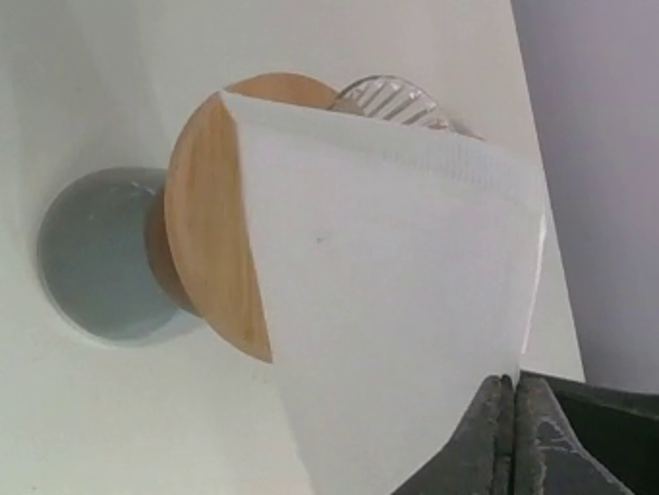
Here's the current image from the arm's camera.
The spot at pixel (236, 393) and the spot at pixel (553, 335): which of them is farther from the lens?
Answer: That would be the spot at pixel (553, 335).
If I'm looking through this camera, how far away is the spot at pixel (344, 252) in millimetres?
Answer: 183 millimeters or so.
Report the depth value at the spot at pixel (385, 174). I need it in millimetres.
Answer: Roughly 176 millimeters from the viewpoint.
Straight-line distance, the spot at pixel (632, 410) to the spot at pixel (553, 335) in millimetres?
Answer: 560 millimeters or so.
Compare the depth of the spot at pixel (449, 229) and the spot at pixel (29, 10). Which is farther?
Answer: I'd go with the spot at pixel (29, 10).
What is the distance between the camera and the spot at pixel (632, 410) in millimetres?
Answer: Approximately 201 millimeters.
